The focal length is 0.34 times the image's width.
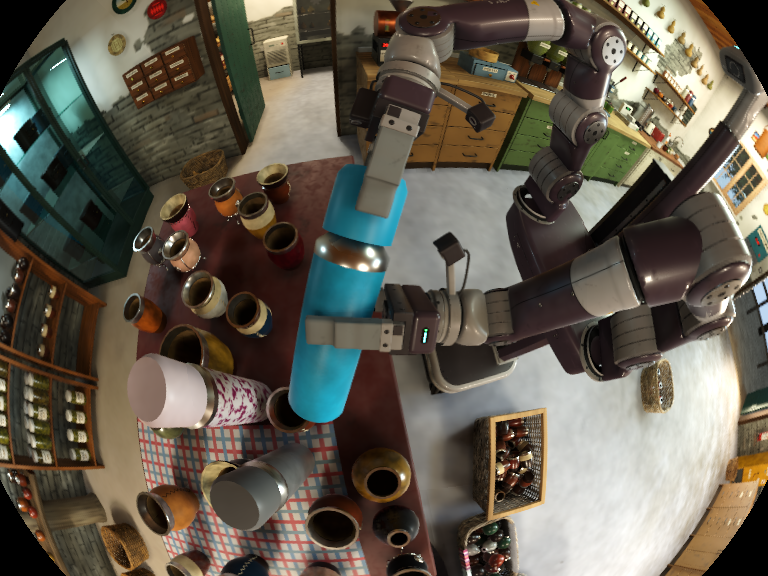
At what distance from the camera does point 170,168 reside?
1.827 metres

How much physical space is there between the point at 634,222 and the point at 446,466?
4.384ft

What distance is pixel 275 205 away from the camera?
0.761 m

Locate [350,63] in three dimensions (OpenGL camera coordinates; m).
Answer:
(-0.266, 1.783, -1.498)

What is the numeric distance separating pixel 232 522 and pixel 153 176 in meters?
3.176

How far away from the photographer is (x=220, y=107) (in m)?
1.517

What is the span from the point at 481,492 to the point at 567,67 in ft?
5.122

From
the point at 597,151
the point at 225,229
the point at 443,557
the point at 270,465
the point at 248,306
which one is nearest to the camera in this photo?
the point at 270,465

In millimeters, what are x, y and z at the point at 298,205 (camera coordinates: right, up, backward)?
(-271, 262, -763)

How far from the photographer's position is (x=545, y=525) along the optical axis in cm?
89.8

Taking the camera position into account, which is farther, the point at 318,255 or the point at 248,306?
the point at 248,306

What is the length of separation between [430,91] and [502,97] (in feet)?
6.043

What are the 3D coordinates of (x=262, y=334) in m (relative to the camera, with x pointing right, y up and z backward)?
(-0.276, -0.106, -0.538)

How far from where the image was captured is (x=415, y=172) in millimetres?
1974

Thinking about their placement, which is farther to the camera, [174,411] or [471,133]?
[471,133]

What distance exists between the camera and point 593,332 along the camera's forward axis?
0.408 m

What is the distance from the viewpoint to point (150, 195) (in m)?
1.752

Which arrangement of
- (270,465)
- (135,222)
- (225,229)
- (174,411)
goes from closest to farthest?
(174,411) < (270,465) < (225,229) < (135,222)

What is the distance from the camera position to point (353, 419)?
1.710ft

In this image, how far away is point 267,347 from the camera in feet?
1.889

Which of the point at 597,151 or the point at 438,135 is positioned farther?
the point at 597,151

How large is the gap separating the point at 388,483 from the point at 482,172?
92.08 inches

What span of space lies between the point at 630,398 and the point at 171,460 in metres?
2.679
